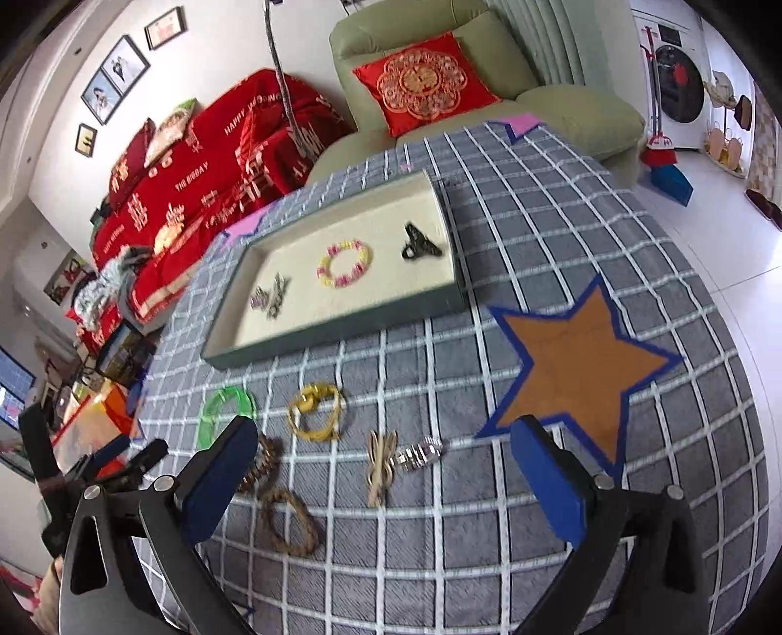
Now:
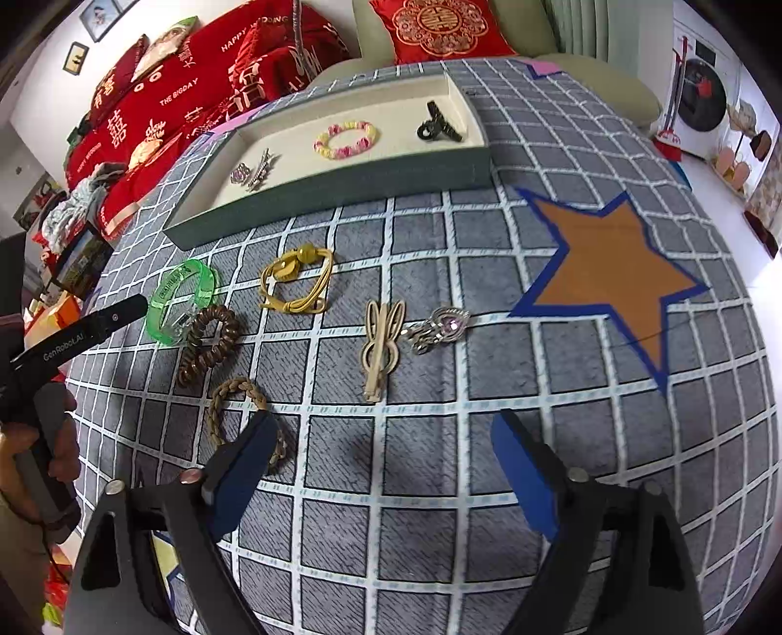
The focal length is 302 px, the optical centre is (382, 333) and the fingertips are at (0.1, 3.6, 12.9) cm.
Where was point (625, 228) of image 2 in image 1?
[593, 324]
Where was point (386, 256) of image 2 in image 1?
[381, 392]
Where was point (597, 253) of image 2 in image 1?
[561, 361]
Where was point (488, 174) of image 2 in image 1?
[464, 296]
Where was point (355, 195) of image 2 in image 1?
[354, 332]
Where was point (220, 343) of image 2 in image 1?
[263, 463]
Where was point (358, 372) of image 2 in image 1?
[365, 486]
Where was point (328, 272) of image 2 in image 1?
[338, 408]
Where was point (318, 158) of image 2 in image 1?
[322, 287]
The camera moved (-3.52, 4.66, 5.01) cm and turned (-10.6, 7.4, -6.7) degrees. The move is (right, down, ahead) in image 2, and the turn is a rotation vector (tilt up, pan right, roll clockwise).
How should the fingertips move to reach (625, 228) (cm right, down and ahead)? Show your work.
Same point in image 1: (593, 324)
Lens distortion: too large to triangulate
Depth by eye ≈ 14.7 cm
Right of the camera ≈ 16.7 cm
Down from the camera ≈ -7.2 cm
Offset = (right, down, depth) - fingertips = (16.7, -7.2, 14.7) - (0.1, 3.6, 12.9) = (16.6, -10.8, 1.8) cm
Would the fingertips close on that exact spot? no
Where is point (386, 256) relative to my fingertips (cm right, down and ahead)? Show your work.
Same point in image 1: (381, 392)
Lens distortion: small
Corrected for the turn = (381, 392) rotated by (10.6, -7.4, 6.7) degrees = (339, 333)
Shift in y = 333 - 256 = 77 px
Pixels from centre = 333 - 333 = 0 px
Depth = (focal length * move down - pixels from centre * move ahead) / shift = (302 * 4.66 - 0 * 5.01) / 77 = (1407.32 - 0) / 77 = 1407.32 / 77 = 18.3 cm
Right of the camera = (x - centre x) * depth / focal length = (386 - 382) * 18.3 / 302 = 0.2 cm
Down from the camera = (y - centre y) * depth / focal length = (256 - 333) * 18.3 / 302 = -4.7 cm
Offset = (right, down, depth) - fingertips = (0.2, -4.7, 18.3) - (0.1, 3.6, 12.9) = (0.1, -8.3, 5.4) cm
Would the fingertips close on that exact spot? no
